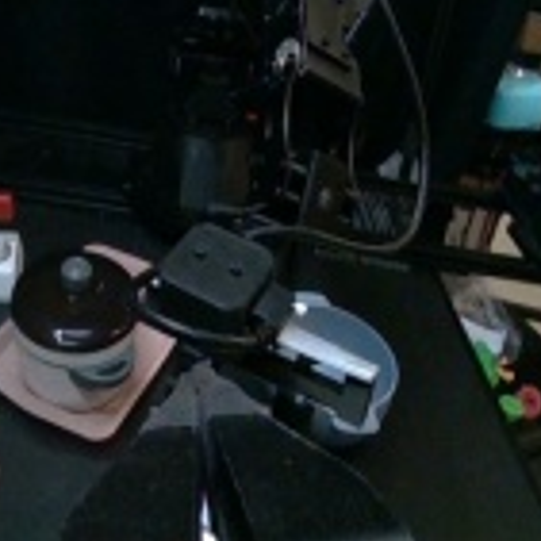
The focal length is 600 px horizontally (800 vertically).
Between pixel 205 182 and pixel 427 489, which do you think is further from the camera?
pixel 205 182

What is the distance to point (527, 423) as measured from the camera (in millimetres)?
1067

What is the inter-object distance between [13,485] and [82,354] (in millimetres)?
107

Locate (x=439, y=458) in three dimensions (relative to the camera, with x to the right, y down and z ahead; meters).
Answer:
(0.168, 0.143, 0.628)

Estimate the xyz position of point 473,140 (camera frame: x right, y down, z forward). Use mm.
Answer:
(365, -177, 1163)

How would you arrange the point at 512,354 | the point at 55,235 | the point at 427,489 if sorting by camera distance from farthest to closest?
the point at 512,354 → the point at 55,235 → the point at 427,489

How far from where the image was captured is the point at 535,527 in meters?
0.589

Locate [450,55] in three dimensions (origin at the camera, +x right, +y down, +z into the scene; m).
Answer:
(0.316, -0.287, 1.139)

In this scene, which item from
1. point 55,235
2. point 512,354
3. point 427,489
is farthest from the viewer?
point 512,354

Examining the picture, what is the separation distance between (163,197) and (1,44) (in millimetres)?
472

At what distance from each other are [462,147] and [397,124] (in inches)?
4.80

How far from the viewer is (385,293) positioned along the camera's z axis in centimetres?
82.1

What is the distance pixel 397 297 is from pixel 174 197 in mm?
328

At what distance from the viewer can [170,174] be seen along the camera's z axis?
883mm

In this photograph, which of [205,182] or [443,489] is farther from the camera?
[205,182]

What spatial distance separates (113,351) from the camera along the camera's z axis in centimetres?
55.9

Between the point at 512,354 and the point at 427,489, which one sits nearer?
the point at 427,489

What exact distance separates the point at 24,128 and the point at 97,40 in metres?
0.185

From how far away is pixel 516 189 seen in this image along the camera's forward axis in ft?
3.636

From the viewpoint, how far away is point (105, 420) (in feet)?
1.865

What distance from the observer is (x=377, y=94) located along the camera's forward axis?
115.0cm

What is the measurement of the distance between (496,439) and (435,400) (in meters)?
0.067

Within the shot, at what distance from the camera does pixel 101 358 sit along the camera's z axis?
21.84 inches
